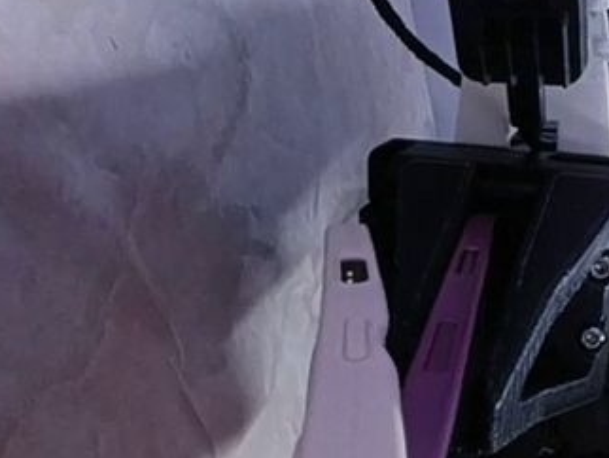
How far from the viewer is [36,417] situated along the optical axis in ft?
0.40

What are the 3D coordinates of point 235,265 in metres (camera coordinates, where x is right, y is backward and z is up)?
(-0.022, -0.208, -0.012)

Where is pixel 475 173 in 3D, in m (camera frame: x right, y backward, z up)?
(0.047, -0.180, 0.015)

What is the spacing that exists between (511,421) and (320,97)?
0.657 ft

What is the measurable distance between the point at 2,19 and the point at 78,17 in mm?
26

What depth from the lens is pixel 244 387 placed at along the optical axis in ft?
0.66

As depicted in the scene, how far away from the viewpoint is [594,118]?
0.19 metres

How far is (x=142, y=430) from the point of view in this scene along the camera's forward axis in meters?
0.15

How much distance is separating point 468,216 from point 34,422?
119mm

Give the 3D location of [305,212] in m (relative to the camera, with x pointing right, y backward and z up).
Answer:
(0.000, -0.270, 0.006)

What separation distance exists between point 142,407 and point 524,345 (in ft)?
0.29

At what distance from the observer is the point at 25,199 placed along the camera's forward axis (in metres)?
0.12

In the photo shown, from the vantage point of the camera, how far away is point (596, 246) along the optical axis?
0.15 metres

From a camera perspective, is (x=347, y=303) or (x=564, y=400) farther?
(x=564, y=400)

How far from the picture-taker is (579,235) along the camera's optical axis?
0.15 metres

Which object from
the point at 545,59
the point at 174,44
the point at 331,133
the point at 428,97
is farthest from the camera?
the point at 428,97

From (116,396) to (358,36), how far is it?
297mm

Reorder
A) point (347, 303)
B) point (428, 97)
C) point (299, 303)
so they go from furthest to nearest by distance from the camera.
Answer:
point (428, 97), point (299, 303), point (347, 303)

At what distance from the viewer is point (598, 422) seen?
1.581 ft

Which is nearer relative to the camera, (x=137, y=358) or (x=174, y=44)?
(x=137, y=358)

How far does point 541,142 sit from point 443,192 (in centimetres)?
3.9

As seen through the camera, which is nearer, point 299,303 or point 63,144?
point 63,144

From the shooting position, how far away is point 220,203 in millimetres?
203
